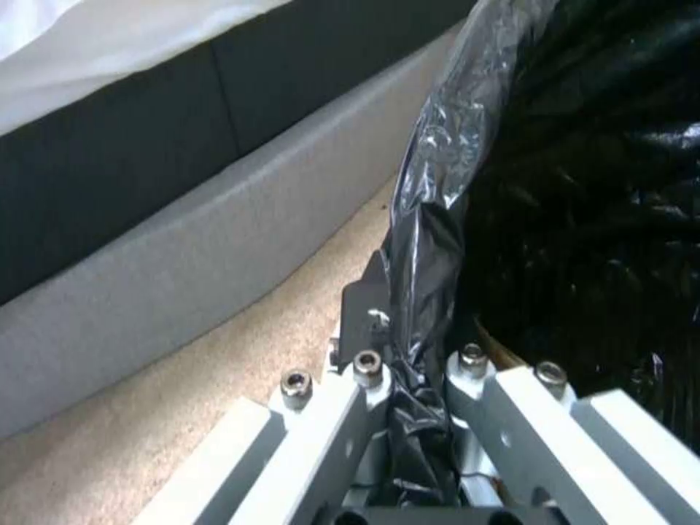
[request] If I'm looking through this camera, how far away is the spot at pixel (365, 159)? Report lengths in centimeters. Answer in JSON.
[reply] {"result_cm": 67}
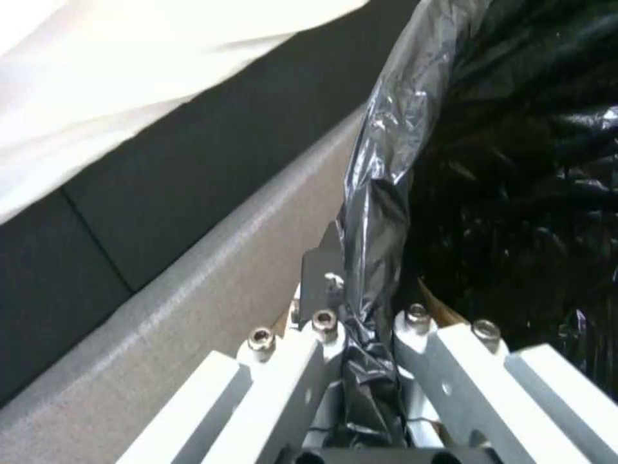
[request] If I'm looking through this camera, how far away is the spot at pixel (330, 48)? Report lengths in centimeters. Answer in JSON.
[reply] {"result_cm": 43}
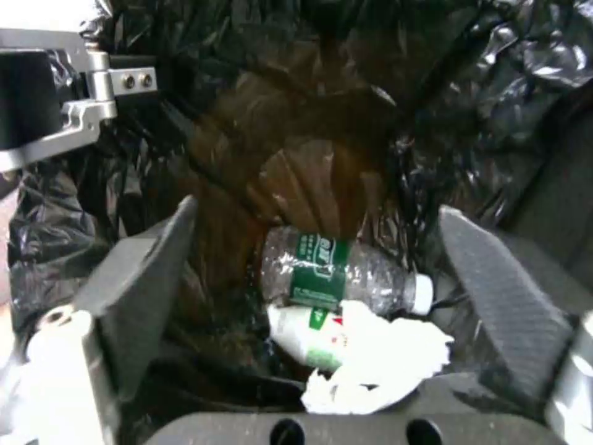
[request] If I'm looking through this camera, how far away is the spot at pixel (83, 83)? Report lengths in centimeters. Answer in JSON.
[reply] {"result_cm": 16}
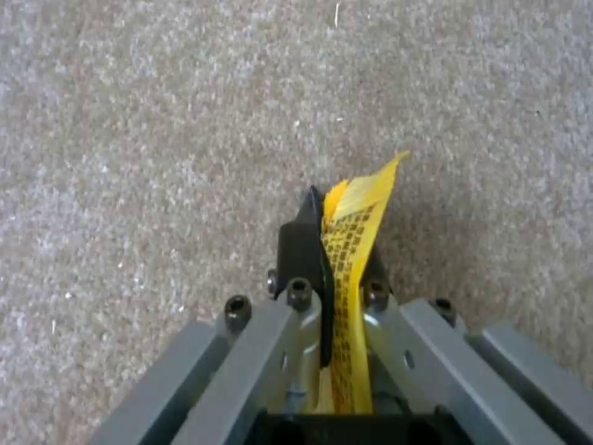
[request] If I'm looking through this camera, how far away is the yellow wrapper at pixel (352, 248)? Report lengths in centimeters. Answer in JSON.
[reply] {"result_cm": 11}
